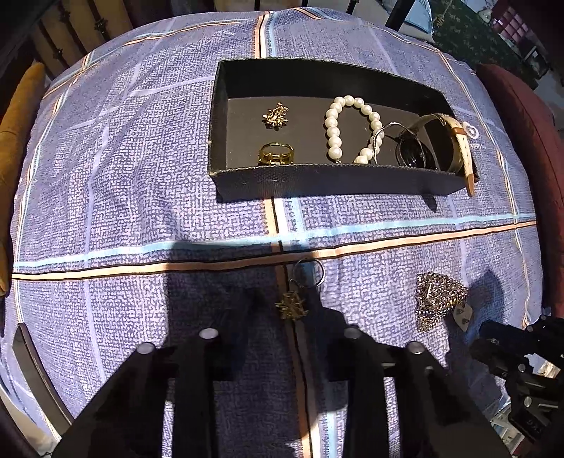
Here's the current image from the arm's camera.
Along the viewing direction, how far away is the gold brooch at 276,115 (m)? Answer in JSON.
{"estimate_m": 0.145}
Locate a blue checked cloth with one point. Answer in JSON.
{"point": [140, 158]}
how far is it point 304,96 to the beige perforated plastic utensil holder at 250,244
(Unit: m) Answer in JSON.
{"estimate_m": null}
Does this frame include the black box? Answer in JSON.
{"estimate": true}
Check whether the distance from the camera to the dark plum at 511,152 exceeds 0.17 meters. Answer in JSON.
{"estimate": null}
